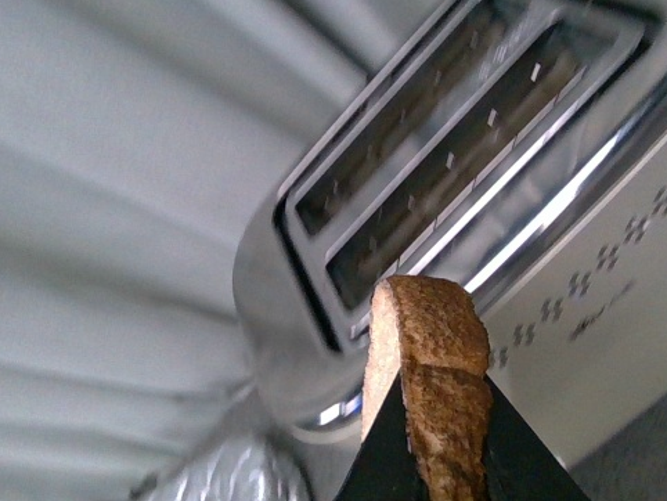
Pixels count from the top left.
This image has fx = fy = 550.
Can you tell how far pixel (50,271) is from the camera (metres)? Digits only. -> 0.431
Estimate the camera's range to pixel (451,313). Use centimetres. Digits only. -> 9.5
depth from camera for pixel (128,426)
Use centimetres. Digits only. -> 51.0
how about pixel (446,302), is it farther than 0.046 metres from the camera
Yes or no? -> yes
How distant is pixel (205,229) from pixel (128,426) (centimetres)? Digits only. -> 21.5
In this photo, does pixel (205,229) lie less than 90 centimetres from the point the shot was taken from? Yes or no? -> yes
